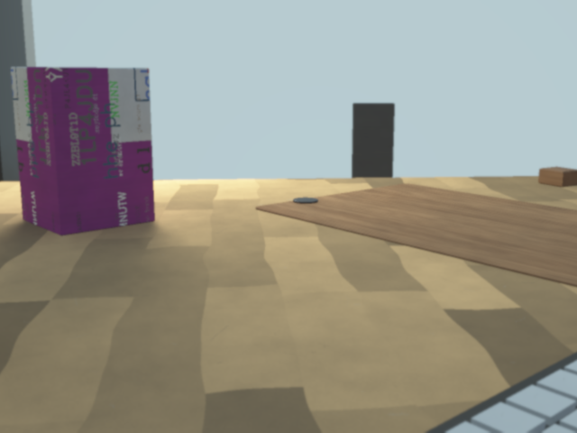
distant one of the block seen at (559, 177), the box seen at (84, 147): block
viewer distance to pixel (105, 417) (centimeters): 25.5
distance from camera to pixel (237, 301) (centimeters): 38.0
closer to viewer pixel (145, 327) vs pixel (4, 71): pixel (145, 327)
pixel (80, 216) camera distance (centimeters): 53.7
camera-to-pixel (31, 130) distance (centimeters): 54.6
